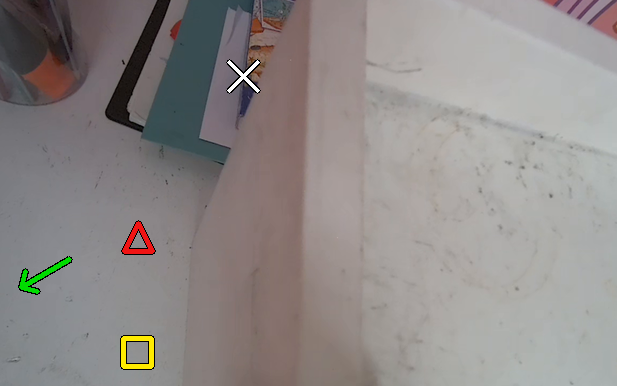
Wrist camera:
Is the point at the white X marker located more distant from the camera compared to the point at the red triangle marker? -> Yep.
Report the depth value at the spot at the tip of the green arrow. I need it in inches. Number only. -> 10.5
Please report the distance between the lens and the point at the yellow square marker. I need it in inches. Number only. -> 11.0
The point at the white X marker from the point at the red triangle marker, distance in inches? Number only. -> 6.7
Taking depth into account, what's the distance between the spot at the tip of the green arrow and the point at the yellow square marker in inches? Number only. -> 3.7
